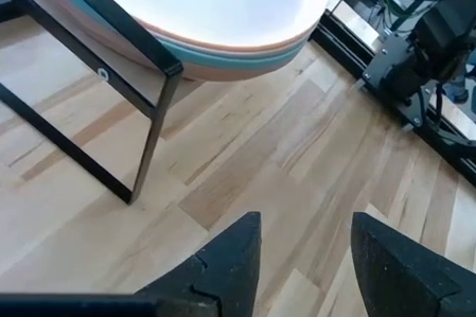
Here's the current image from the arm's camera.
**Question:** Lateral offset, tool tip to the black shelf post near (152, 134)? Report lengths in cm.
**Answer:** left 8.6

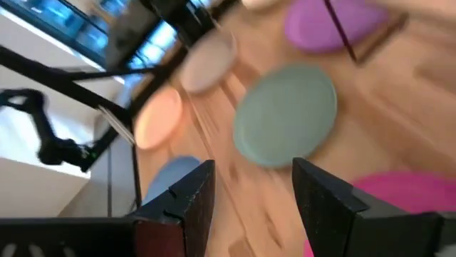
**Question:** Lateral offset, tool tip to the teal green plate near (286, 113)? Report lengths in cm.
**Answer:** right 8.1

